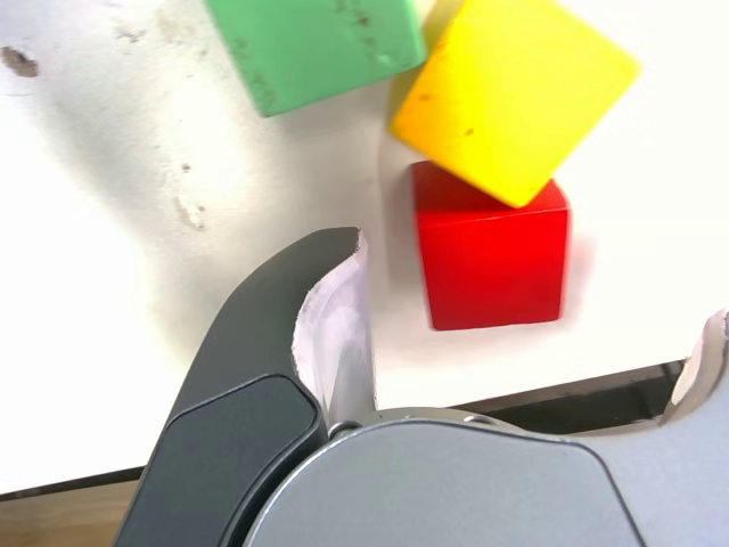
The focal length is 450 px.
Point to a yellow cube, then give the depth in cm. x=513, y=97, 9.7 centimetres
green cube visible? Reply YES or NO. YES.
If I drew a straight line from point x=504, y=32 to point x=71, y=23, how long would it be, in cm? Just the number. 12.3
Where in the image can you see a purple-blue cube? Not in view.
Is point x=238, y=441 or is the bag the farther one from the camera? Not in the image.
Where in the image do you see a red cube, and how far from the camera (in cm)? x=492, y=256, 12.5 centimetres
